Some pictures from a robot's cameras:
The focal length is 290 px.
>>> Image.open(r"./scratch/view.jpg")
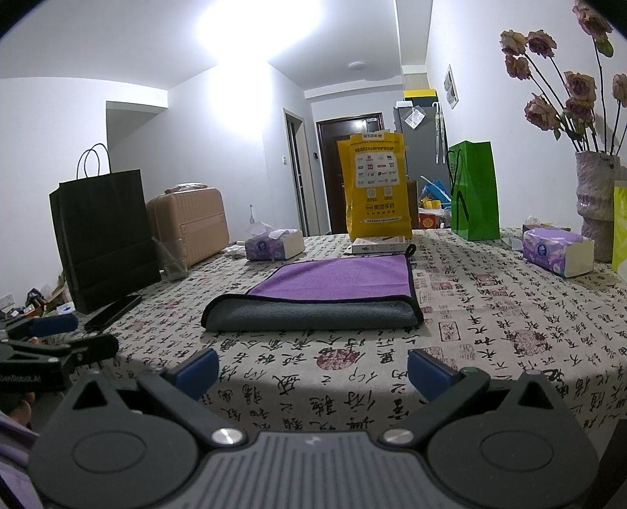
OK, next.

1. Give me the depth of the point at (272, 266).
0.711 m.
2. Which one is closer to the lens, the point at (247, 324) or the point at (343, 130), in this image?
The point at (247, 324).
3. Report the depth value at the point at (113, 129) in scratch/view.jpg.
3.072 m.
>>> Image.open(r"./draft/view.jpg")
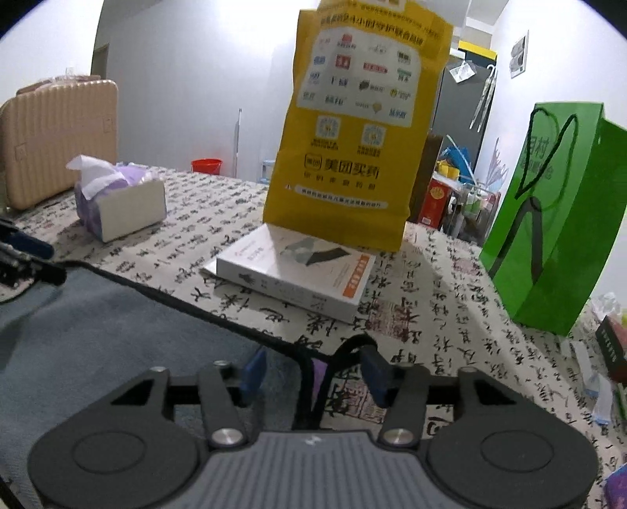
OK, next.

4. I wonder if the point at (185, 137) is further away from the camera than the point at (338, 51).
Yes.
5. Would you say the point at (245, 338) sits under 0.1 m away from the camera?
No.
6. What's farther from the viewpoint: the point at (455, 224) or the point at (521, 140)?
The point at (455, 224).
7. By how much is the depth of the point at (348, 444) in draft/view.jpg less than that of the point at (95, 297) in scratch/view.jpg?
0.506 m.
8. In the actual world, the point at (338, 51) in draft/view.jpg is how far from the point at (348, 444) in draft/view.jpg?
0.301 m.
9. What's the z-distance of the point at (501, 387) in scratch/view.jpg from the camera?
0.073 m.
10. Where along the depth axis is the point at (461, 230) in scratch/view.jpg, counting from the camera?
0.746 m.
